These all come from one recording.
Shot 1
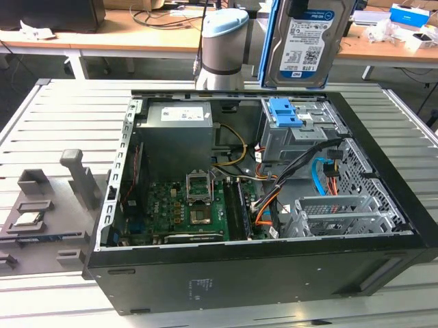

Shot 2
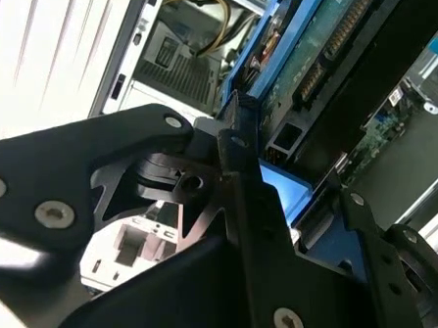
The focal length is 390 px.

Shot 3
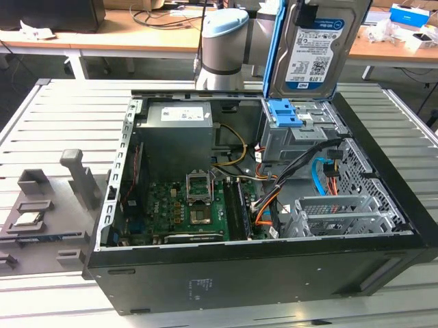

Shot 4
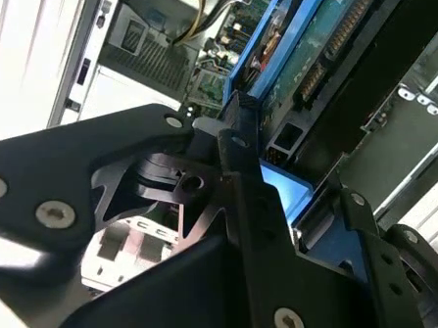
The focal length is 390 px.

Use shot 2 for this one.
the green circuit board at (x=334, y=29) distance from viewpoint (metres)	0.113
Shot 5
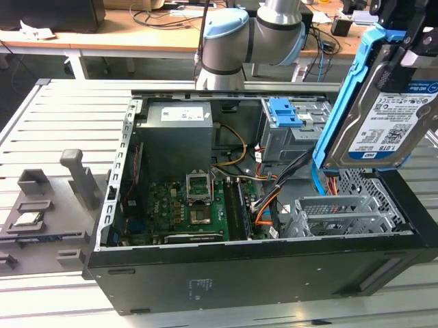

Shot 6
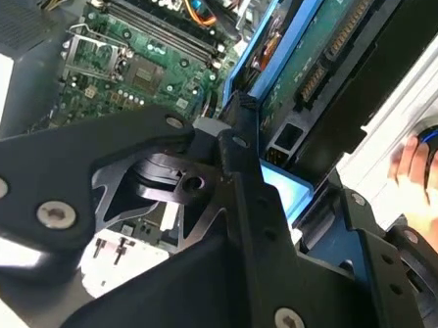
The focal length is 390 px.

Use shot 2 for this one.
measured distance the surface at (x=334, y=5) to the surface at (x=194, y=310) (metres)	0.100
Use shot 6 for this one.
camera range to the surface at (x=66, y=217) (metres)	0.070
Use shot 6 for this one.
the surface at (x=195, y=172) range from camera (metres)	0.112
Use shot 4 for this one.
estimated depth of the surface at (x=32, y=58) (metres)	0.522
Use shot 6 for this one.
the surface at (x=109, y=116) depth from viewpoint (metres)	0.099
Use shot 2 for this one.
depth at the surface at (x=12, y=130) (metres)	0.586
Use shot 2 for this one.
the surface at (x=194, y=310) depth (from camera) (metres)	0.068
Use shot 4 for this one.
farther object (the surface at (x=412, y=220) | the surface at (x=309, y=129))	surface at (x=412, y=220)
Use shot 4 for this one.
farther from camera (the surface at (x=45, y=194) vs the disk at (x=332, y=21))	disk at (x=332, y=21)
